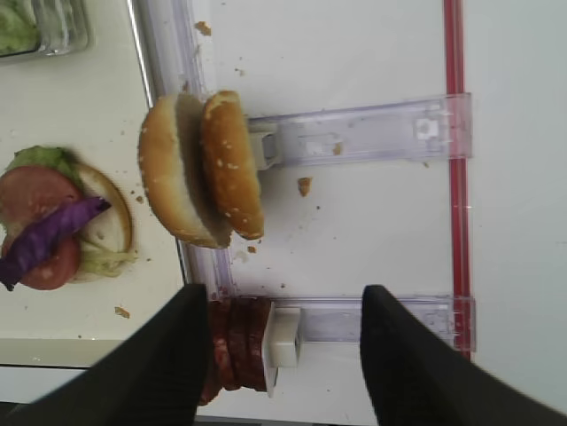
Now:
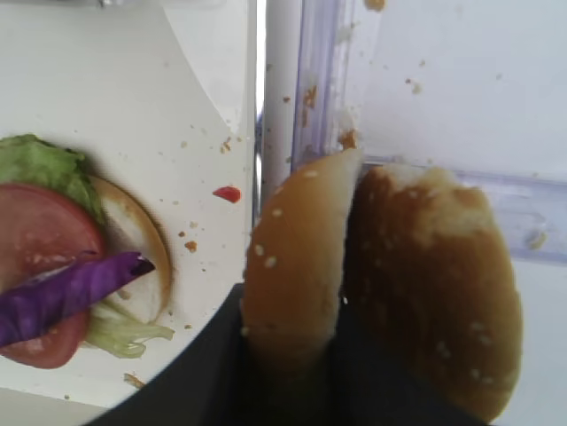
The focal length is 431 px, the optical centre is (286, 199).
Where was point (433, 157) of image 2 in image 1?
[263, 111]
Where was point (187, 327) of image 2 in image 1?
[148, 259]
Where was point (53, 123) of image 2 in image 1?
[49, 135]
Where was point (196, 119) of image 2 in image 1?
[127, 115]
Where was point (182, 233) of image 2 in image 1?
[132, 192]
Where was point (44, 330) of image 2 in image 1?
[50, 254]
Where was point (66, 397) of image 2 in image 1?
[79, 336]
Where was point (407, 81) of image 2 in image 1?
[236, 69]
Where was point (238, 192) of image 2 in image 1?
hidden
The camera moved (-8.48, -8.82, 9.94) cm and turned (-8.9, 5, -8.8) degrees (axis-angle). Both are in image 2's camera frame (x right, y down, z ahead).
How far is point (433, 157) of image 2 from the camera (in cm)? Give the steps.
Same point in image 1: (263, 111)
Lens distortion: small
With the camera's turn undone = (263, 111) rotated by (8.9, -5, 8.8) degrees = (243, 32)
Disparity in x = 243 - 433 = -190 px
Pixels from centre = 243 - 286 = -43 px
Depth = (focal length * move right - pixels from centre * move ahead) / disparity = (431 * (-8.48) - (-43) * 9.94) / (-190) = (-3654.88 - (-427.42)) / (-190) = -3227.46 / (-190) = 17.0 cm
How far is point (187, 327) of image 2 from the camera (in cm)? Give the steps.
Same point in image 1: (148, 259)
Lens distortion: small
With the camera's turn undone = (148, 259) rotated by (8.9, -5, 8.8) degrees = (104, 167)
Disparity in y = 167 - 327 = -160 px
Pixels from centre = 167 - 199 = -32 px
Depth = (focal length * move down - pixels from centre * move ahead) / disparity = (431 * (-8.82) - (-32) * 9.94) / (-160) = (-3801.42 - (-318.08)) / (-160) = -3483.34 / (-160) = 21.8 cm
